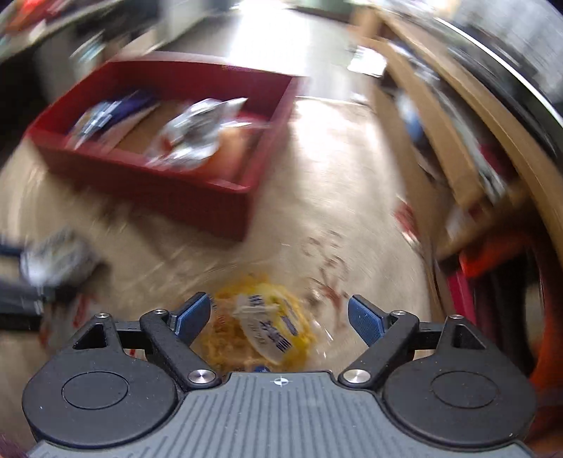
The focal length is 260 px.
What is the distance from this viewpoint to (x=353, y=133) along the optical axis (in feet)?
1.04

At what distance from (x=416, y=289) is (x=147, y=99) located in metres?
0.38

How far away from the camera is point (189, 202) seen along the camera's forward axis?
0.617 ft

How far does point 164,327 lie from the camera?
7.8 centimetres

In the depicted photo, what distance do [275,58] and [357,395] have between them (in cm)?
131.3

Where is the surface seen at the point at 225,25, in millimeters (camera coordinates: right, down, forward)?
(-364, -1376, 1261)

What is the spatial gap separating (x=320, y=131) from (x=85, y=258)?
0.963 ft

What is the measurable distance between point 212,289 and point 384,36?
129.2 centimetres

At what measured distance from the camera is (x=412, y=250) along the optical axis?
0.25 m

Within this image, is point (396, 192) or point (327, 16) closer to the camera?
point (396, 192)

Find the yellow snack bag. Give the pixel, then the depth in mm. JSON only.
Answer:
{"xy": [260, 328], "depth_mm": 162}

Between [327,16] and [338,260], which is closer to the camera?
[338,260]

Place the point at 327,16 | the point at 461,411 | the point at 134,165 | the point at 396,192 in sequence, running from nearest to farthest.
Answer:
1. the point at 461,411
2. the point at 134,165
3. the point at 396,192
4. the point at 327,16

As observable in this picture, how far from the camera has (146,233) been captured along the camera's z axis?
0.702 ft

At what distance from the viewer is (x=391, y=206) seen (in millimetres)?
268

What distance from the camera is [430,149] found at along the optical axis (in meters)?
0.59

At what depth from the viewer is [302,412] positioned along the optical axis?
4.5 centimetres

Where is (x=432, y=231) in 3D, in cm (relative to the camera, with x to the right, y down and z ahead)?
(31.0, -1.3, 47.7)
